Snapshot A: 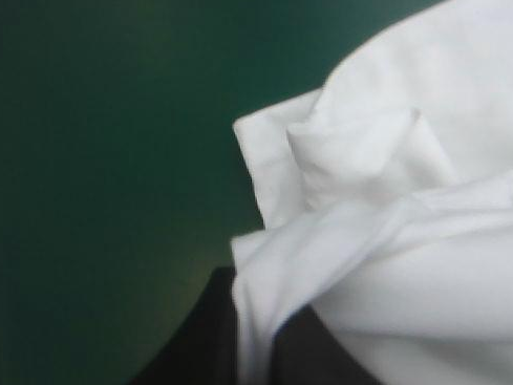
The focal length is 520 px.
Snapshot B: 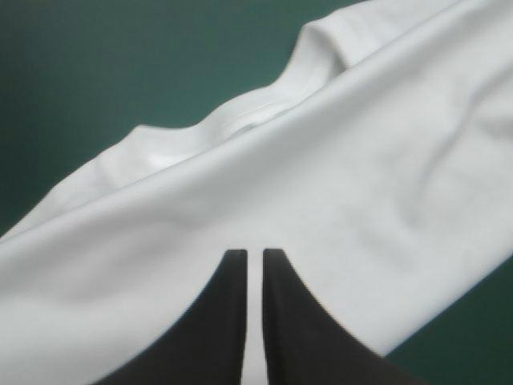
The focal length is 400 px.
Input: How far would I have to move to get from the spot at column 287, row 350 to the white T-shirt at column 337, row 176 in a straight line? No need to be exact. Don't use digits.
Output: Nineteen centimetres
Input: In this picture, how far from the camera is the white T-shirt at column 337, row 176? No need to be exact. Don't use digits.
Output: Twenty-five centimetres
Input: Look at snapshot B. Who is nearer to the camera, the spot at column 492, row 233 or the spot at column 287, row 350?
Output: The spot at column 287, row 350
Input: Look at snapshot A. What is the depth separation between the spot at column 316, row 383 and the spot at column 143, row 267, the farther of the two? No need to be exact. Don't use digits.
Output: Seventeen centimetres
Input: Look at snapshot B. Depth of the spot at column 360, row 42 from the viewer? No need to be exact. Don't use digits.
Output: Twenty-six centimetres
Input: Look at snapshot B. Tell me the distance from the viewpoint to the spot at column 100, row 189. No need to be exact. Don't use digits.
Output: Twenty-two centimetres
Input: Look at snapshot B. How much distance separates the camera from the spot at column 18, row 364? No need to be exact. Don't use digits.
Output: Twenty-one centimetres
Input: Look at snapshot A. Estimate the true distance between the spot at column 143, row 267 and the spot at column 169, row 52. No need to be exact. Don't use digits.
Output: Ten centimetres
